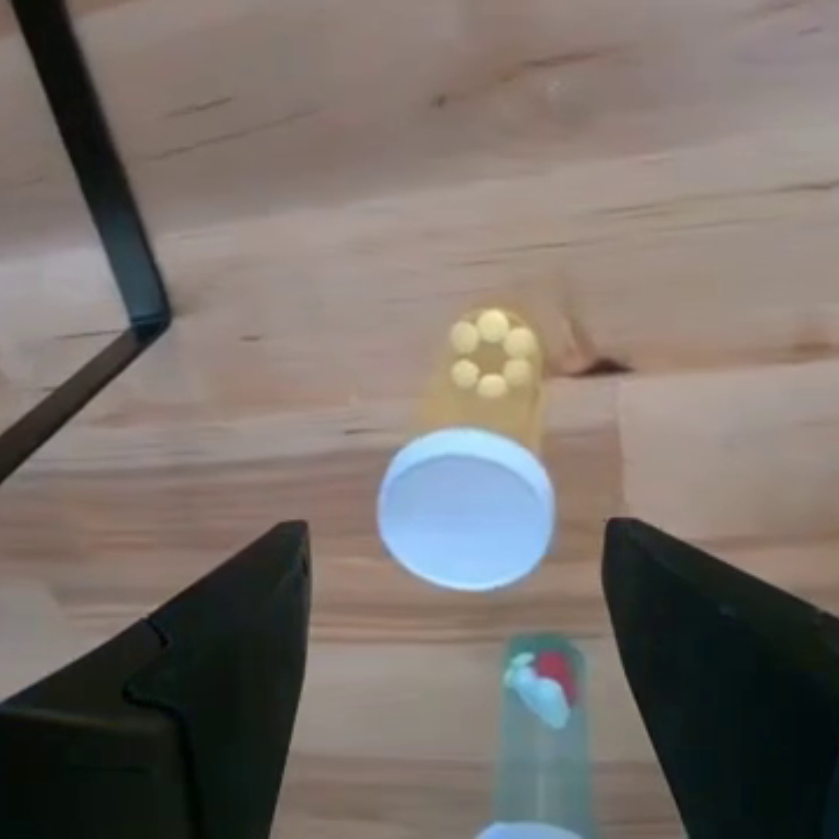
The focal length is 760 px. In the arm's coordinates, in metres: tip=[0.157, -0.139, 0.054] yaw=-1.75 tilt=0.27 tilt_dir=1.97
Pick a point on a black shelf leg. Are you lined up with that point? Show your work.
Black shelf leg: pixel (92, 189)
Spot straight below the gripper: (477, 518)
Error right in the picture ≈ -0.094 m
Error up in the picture ≈ 0.033 m
Picture right, in the arm's axes = (cos(yaw), sin(yaw)) = (cos(-1.75), sin(-1.75)) = (-0.178, -0.984)
Picture up, in the arm's axes = (-sin(yaw), cos(yaw)) = (0.984, -0.178)
Move = error right * picture right + error up * picture up = -0.094 * (-0.178, -0.984) + 0.033 * (0.984, -0.178) = (0.049, 0.087) m
New position = tip + move = (0.157, -0.139) + (0.049, 0.087) = (0.206, -0.052) m
Distance to move = sqrt(0.049^2 + 0.087^2) = 0.100 m
Lined up (within 0.02 m)? 0.100 >= 0.02, so no
